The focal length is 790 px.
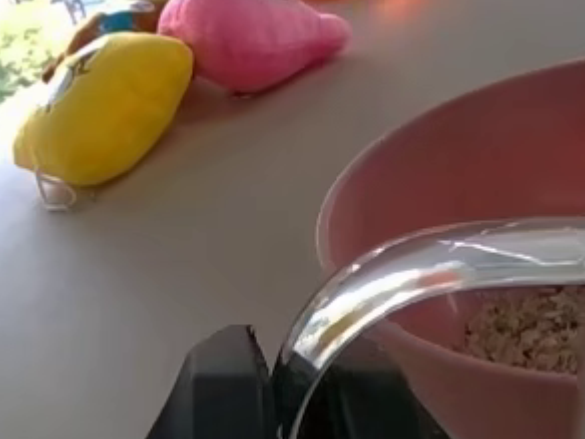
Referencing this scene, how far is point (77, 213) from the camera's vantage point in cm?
38.7

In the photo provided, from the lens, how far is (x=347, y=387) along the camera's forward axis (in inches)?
3.03

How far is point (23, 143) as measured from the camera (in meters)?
0.40

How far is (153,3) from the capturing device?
1.521ft

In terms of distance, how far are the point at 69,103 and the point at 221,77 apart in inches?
3.29

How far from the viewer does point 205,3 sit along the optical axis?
40.7 cm

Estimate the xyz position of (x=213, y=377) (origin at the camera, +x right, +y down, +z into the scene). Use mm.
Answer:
(-8, 16, 77)

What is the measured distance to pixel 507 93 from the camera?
0.23m

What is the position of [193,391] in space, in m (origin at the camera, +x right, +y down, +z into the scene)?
(-0.009, 0.017, 0.075)

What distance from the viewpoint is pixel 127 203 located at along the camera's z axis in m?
0.38

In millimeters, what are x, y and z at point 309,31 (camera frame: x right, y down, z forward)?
(8, -98, 427)

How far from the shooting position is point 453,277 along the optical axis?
0.09 m

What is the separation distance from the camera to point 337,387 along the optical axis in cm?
7.7
